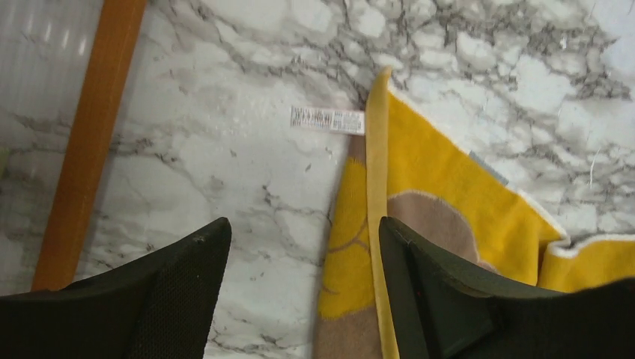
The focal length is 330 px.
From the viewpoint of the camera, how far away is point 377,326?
10.27 inches

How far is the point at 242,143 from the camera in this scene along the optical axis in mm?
233

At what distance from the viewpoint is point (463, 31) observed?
253 mm

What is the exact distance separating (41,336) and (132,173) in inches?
7.62

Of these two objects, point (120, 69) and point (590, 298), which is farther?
point (120, 69)

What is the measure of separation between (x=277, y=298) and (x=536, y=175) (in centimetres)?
24.7

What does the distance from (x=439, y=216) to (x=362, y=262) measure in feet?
0.25

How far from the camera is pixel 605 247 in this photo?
30.6 cm

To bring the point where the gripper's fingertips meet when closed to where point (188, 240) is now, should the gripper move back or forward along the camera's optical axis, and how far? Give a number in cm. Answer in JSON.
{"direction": "back", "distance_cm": 3.9}

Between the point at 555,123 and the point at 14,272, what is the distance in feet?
1.40

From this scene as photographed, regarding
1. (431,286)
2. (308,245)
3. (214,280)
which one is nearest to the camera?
(431,286)

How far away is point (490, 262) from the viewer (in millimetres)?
283

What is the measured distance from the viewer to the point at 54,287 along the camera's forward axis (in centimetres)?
20.4

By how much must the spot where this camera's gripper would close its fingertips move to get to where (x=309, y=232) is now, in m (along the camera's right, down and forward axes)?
(-0.001, 0.020, 0.103)

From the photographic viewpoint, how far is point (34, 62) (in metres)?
0.20

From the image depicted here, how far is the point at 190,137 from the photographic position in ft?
0.74

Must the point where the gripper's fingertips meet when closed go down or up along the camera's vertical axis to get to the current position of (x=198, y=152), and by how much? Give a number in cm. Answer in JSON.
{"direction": "up", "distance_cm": 4.0}

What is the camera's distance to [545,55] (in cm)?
27.0

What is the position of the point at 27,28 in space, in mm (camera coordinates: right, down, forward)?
(-180, -95, 197)

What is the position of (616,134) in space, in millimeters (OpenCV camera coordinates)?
(272, -45, 295)

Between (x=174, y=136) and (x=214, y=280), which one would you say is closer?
(x=214, y=280)

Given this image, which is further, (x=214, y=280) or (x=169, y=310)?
(x=214, y=280)

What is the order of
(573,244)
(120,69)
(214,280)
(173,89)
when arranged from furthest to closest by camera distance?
1. (573,244)
2. (173,89)
3. (120,69)
4. (214,280)

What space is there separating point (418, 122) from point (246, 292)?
18.8 centimetres

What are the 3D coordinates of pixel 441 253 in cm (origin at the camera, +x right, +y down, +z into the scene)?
(3.7, 2.2, 9.9)

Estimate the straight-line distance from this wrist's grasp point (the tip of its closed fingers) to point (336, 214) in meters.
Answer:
0.10

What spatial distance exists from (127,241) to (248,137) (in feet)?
0.37
